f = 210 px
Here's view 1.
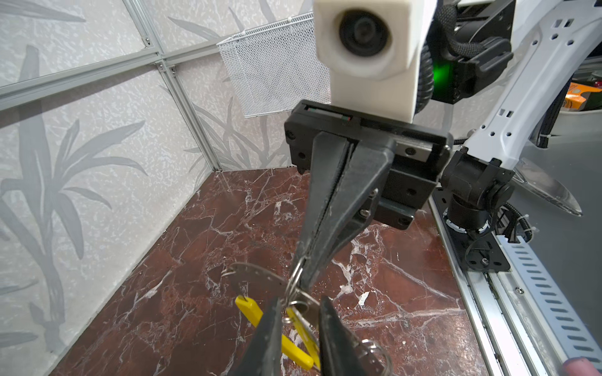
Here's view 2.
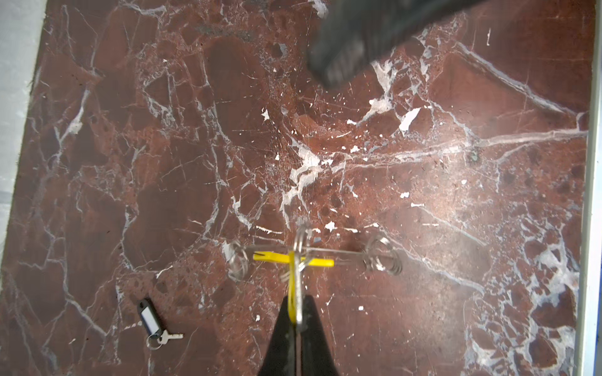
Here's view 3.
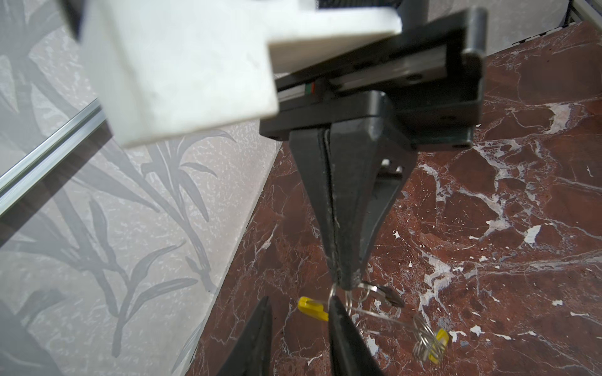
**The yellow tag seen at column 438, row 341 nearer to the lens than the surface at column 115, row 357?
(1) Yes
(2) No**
(1)

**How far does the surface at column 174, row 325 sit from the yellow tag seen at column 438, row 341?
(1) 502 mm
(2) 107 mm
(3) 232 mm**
(1)

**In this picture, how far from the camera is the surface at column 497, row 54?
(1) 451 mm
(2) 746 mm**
(1)

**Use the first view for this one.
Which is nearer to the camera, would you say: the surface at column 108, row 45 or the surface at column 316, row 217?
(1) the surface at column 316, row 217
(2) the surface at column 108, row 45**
(1)

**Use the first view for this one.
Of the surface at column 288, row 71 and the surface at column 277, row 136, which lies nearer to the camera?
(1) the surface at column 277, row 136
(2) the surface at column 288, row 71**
(2)

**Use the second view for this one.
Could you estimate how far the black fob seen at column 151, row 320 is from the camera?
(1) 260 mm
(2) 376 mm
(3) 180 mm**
(1)

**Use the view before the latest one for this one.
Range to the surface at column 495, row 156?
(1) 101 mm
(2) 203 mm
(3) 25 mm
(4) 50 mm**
(2)

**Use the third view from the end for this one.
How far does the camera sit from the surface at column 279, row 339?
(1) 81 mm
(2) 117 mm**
(1)

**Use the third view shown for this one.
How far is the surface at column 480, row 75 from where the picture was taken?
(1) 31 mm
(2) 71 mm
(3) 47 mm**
(2)

